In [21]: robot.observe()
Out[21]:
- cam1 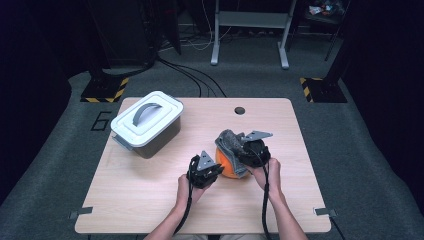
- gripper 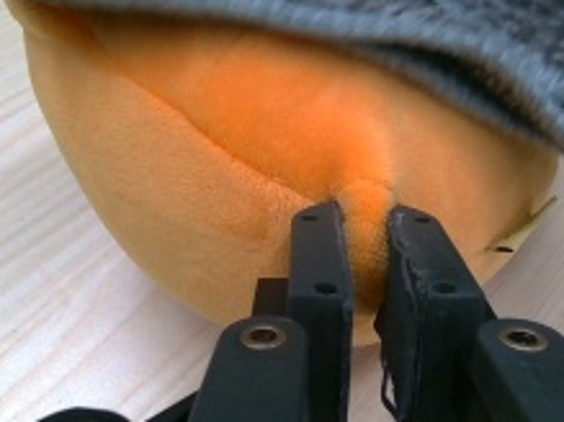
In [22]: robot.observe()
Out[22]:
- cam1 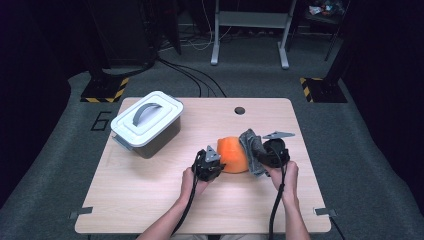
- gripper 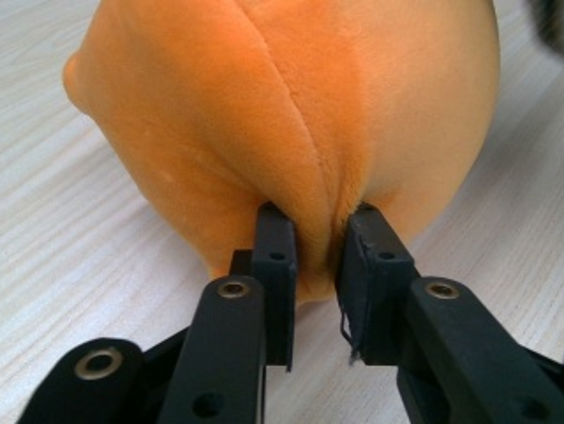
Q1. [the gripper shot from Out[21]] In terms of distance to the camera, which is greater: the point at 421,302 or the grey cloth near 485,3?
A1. I'd go with the grey cloth near 485,3.

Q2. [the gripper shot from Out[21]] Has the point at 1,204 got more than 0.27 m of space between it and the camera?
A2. Nope.

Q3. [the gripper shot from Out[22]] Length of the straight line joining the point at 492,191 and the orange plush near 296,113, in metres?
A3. They're about 0.137 m apart.

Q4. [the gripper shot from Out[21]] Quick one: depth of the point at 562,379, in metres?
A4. 0.060 m or so.

